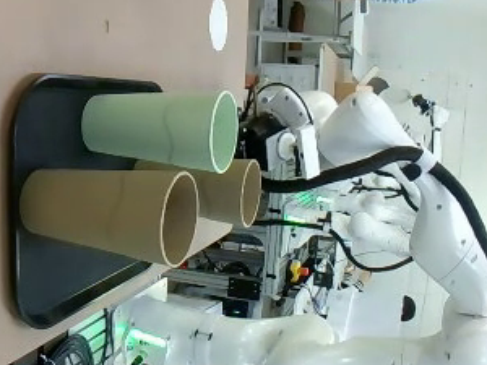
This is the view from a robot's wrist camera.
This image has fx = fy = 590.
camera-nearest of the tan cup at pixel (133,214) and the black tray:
the tan cup
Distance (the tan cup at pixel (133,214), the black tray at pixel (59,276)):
7 in
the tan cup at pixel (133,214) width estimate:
3 in
